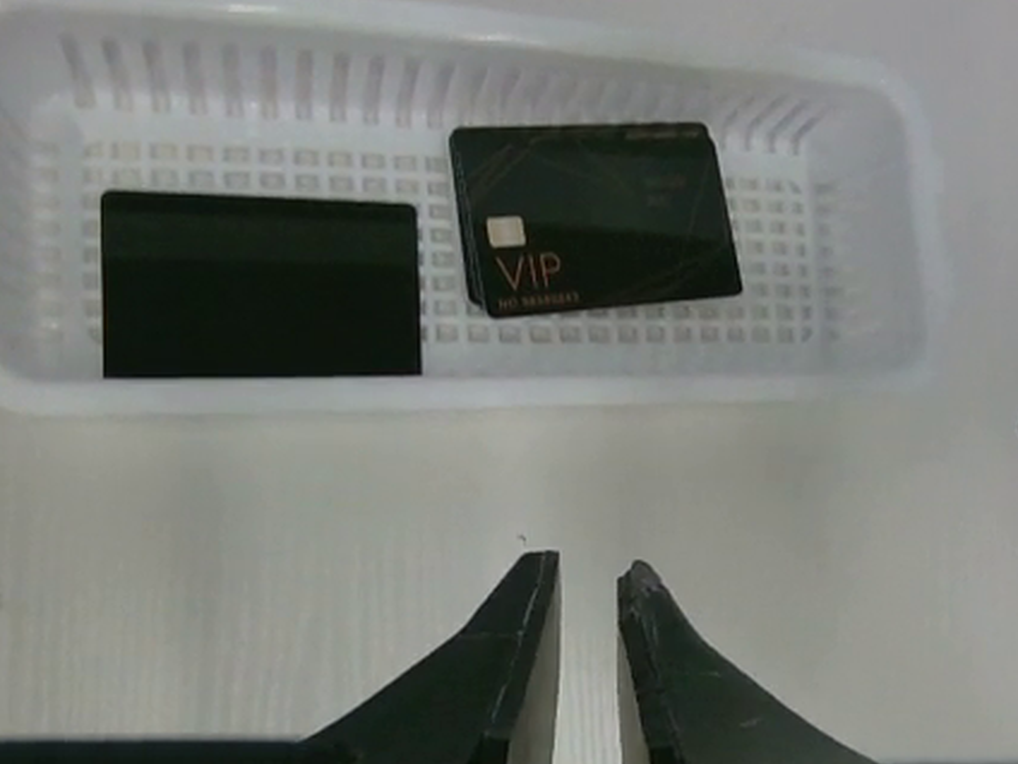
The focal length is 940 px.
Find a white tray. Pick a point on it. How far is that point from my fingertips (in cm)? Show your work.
Where the fingertips would meet: at (582, 586), depth ≈ 14.9 cm
White tray: at (80, 85), depth ≈ 25.4 cm
Ahead = object depth - fingertip depth = 25.4 - 14.9 = 10.5 cm
Right of the fingertips ≈ -13.6 cm
Down from the fingertips ≈ -12.3 cm
Straight-line distance = √(ahead² + right² + down²) = √(10.5² + (-13.6)² + (-12.3)²) = 21.1 cm
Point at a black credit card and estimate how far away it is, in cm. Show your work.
Position in the image: (603, 212)
Edge pixels: (587, 124), (603, 306)
Apparent size = √((603 - 587)² + (306 - 124)²) = 183 px
True size ≈ 5.8 cm
Distance = focal length × true size / apparent size = 940 × 5.8 / 183 = 29.8 cm
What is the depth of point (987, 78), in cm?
35.7
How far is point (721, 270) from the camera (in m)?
0.30
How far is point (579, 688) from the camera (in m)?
0.29
